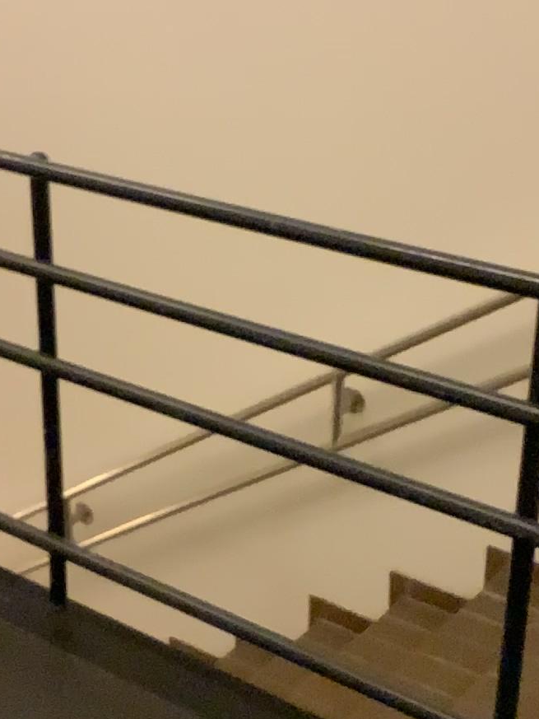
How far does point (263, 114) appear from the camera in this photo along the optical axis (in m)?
3.41

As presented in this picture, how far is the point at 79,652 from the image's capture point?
2.42 m

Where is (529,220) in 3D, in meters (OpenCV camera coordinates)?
(0.60, -0.32, 3.05)

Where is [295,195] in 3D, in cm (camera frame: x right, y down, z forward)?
(7, -42, 343)

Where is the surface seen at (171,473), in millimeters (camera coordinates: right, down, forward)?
(-309, 359, 4161)

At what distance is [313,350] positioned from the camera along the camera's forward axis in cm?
201

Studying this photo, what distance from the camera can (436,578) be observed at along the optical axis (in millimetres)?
3507

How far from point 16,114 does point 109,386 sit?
6.46 feet

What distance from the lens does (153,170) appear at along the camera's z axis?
145 inches

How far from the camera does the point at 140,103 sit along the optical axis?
12.0ft

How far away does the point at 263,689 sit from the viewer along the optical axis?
2475mm

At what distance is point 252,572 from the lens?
13.0 ft

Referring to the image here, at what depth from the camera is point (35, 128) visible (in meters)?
3.94
